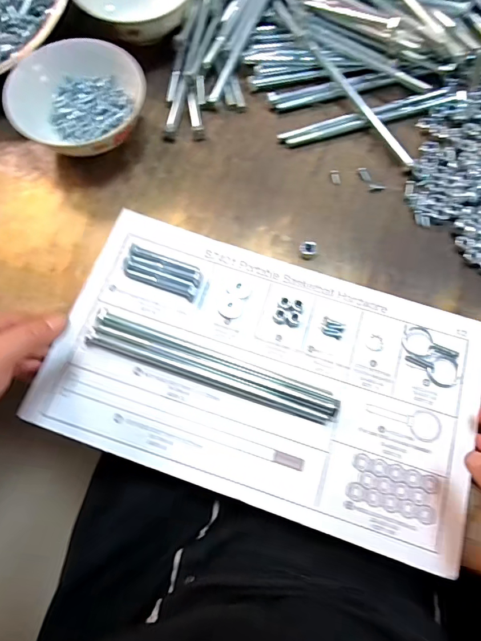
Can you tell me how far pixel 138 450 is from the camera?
361 millimetres

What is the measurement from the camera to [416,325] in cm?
40.6

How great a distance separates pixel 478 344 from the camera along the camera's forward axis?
0.399 metres

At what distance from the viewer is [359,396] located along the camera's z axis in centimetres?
38.4

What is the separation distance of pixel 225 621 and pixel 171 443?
6.17 inches

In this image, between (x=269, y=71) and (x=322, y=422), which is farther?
(x=269, y=71)

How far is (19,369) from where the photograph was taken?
355 mm

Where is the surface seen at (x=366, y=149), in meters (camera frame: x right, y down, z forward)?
(0.143, -0.194, 0.473)

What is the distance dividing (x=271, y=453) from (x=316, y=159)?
0.318 metres

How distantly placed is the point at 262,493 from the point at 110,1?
55.3 cm

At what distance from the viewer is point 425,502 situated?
0.355 metres

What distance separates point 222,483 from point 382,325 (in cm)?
20.8

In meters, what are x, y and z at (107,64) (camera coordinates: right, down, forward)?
(-0.143, -0.275, 0.445)

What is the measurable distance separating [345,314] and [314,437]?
0.121 m

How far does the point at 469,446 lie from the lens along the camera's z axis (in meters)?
0.368

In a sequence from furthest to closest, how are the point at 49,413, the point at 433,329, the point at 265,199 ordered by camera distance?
the point at 265,199
the point at 433,329
the point at 49,413

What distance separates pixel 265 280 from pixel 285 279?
0.021 meters

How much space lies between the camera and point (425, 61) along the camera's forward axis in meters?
0.486

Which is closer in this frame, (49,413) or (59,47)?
(49,413)

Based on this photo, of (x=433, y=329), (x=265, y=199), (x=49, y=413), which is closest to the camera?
(x=49, y=413)

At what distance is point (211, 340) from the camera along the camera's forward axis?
39.5 cm

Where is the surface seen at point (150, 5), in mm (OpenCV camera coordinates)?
(-106, -370, 486)

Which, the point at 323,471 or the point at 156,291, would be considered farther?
the point at 156,291
